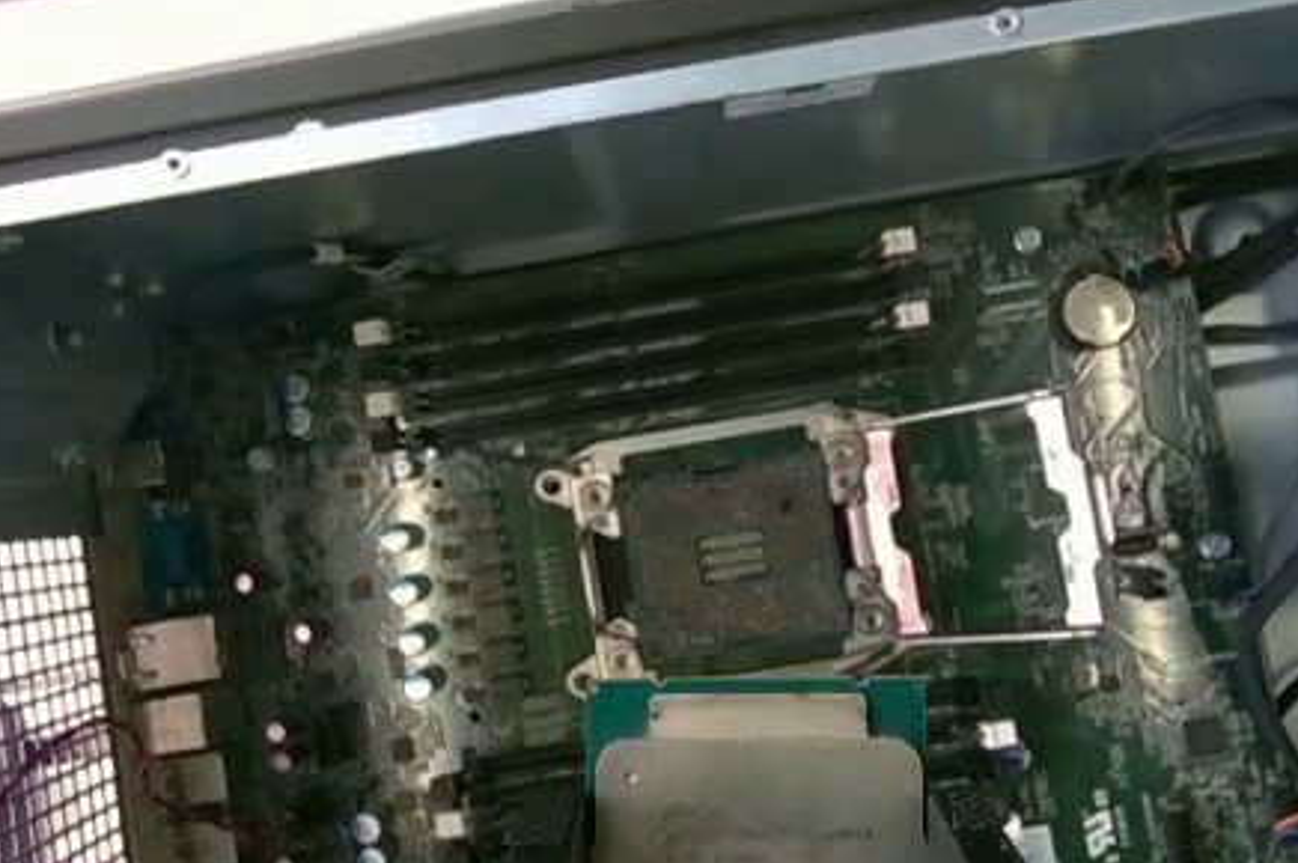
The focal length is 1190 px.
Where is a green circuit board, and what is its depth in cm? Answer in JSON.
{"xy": [364, 450], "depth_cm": 33.7}
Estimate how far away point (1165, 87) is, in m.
0.257
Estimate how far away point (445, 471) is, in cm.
33.7
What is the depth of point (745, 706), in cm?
16.0
